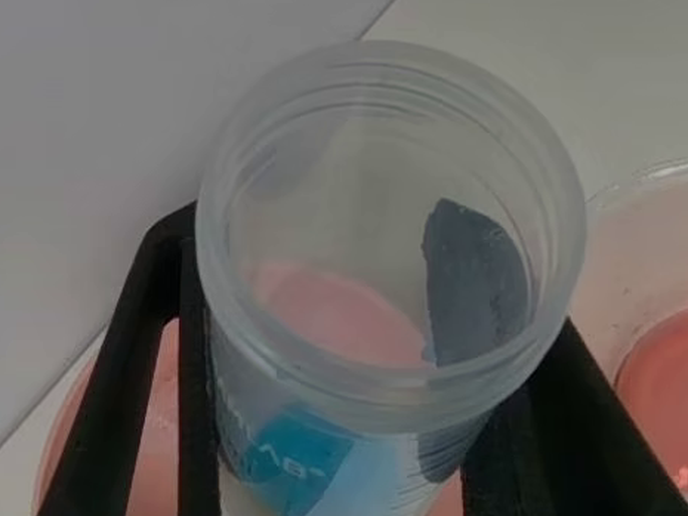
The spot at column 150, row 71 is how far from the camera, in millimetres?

Seen from the camera, the spot at column 150, row 71 lies at a depth of 345 millimetres.

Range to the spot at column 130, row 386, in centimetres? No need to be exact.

The distance from the camera to the spot at column 130, row 386 is 10 centimetres.

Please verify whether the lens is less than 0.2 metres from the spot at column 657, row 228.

No

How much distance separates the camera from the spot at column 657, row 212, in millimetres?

Looking through the camera, the spot at column 657, row 212 is about 249 millimetres away.

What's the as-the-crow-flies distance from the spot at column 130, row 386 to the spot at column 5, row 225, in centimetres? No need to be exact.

The spot at column 130, row 386 and the spot at column 5, row 225 sit about 26 centimetres from each other.

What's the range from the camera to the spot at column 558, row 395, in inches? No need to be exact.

The distance from the camera to the spot at column 558, row 395 is 4 inches.

